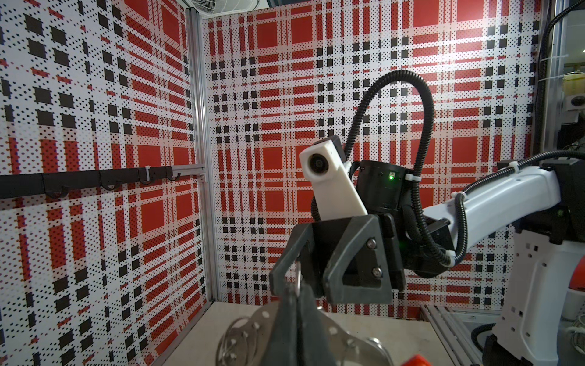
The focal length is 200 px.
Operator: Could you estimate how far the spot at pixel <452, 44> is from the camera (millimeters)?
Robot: 589
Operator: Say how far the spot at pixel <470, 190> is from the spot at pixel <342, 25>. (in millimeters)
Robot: 577
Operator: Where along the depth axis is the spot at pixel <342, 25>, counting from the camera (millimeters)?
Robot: 631
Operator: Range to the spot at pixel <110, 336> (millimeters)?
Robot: 462
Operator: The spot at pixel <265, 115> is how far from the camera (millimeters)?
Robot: 700
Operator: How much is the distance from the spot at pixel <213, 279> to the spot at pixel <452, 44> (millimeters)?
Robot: 1058
